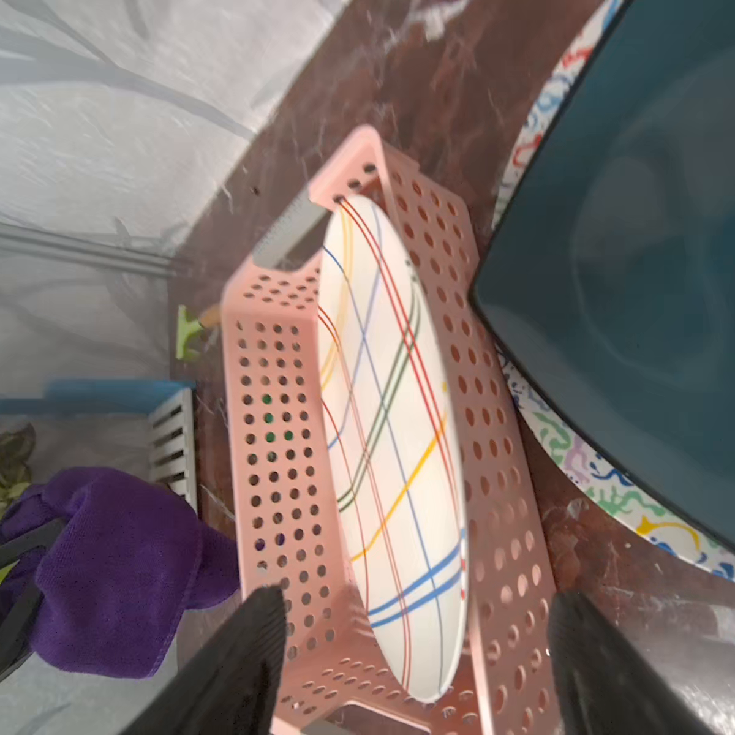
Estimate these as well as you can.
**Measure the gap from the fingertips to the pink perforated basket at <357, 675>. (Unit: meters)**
about 0.246m

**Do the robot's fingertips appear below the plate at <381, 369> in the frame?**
yes

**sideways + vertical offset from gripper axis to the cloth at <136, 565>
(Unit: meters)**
0.193m left, then 0.145m down

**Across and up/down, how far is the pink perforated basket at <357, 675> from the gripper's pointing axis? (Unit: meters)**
0.047m left, then 0.217m down

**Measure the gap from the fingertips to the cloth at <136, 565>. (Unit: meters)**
about 0.274m

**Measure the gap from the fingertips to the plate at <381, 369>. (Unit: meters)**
about 0.135m

